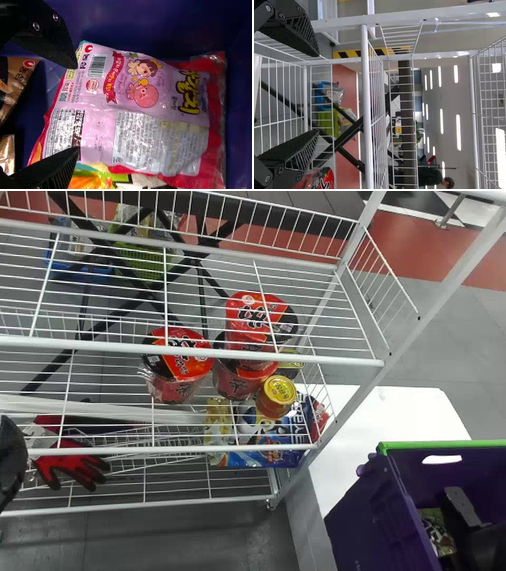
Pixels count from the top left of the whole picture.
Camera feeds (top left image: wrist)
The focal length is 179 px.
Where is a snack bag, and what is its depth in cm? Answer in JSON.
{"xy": [144, 135], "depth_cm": 19.3}
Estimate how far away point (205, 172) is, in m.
0.207
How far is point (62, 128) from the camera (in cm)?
19.0
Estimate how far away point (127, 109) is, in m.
0.198
